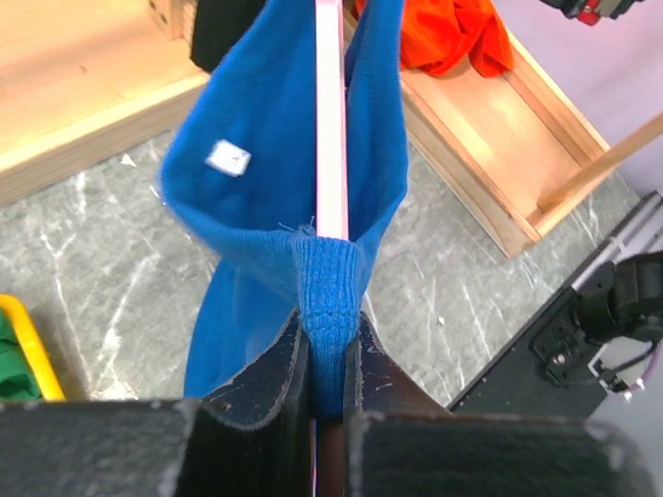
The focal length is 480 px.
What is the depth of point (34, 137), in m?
0.47
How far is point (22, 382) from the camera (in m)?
0.35
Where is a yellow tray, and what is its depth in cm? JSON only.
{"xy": [11, 307], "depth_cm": 36.1}
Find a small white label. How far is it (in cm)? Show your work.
Location: (227, 156)
Edge pixels: (212, 150), (246, 167)
Apparent size = sqrt((246 - 212)^2 + (167 - 150)^2) = 38 px
True size: about 1.5 cm
Depth = focal length * true size / apparent size = 480 * 1.5 / 38 = 18.9 cm
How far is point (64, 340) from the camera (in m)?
0.42
